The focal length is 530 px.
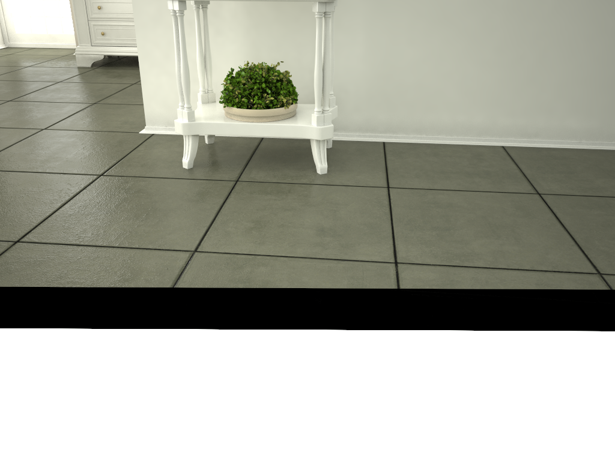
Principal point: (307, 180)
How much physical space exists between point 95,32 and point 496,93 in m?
3.47

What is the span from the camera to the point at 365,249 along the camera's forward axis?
1.66 m

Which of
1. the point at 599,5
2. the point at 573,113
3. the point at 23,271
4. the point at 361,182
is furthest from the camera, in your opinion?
the point at 573,113

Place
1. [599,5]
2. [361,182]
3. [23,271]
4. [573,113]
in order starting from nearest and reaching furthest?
1. [23,271]
2. [361,182]
3. [599,5]
4. [573,113]

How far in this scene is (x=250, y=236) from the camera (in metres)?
1.73

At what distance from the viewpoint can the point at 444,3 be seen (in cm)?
244

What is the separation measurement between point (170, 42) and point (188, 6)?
0.20m

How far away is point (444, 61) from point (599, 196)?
92 cm

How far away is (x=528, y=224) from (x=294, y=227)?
803 millimetres

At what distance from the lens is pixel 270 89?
2287 mm

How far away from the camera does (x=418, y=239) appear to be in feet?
5.65

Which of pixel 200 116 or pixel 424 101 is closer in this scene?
pixel 200 116

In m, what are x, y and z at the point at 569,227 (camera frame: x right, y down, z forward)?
(0.89, 0.16, 1.81)

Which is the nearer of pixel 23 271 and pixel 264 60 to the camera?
pixel 23 271

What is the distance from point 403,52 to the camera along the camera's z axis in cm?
254

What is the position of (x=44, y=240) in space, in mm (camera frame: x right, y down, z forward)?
(-847, 193, 1705)

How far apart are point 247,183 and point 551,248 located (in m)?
1.14

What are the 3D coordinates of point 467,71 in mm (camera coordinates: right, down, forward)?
(766, -523, 2537)

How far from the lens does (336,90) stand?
2636 mm

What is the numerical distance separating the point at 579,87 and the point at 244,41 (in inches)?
63.7

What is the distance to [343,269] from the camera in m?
1.55

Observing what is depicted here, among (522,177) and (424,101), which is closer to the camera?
(522,177)

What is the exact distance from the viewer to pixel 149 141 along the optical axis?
2.67 meters
